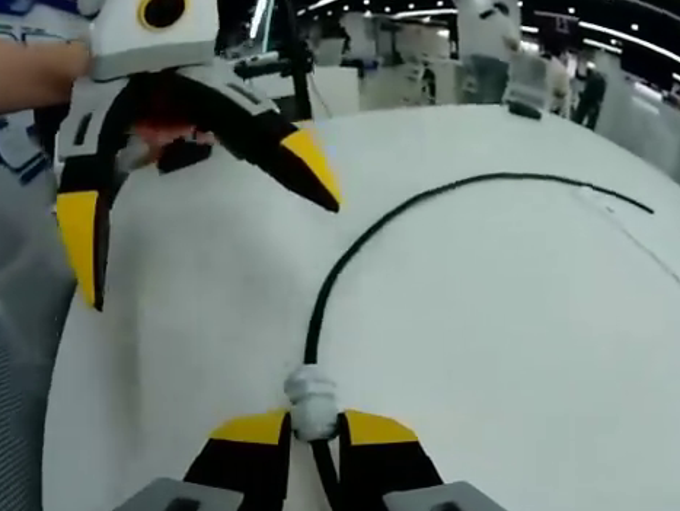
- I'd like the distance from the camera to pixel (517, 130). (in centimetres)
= 52.5
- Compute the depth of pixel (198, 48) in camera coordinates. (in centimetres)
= 13.8
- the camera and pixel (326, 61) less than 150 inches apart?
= Yes.
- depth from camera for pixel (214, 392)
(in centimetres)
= 14.7
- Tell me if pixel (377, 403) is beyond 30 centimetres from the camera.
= No.
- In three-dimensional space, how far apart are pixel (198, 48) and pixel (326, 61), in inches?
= 120.7
